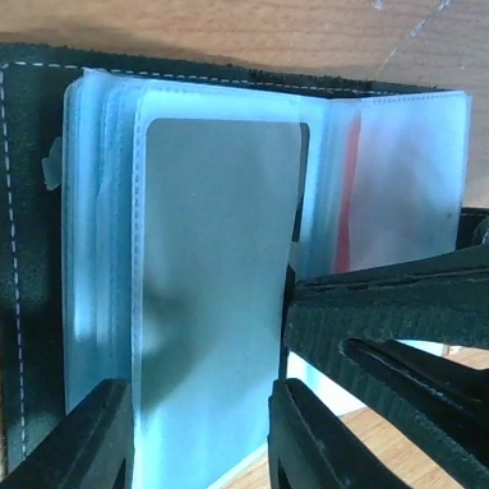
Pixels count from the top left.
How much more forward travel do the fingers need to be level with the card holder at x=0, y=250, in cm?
0.9 cm forward.
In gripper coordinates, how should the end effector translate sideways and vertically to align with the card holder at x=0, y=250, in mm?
Move 37 mm left and 29 mm up.
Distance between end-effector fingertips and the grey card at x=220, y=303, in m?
Around 0.024 m, I'd say.
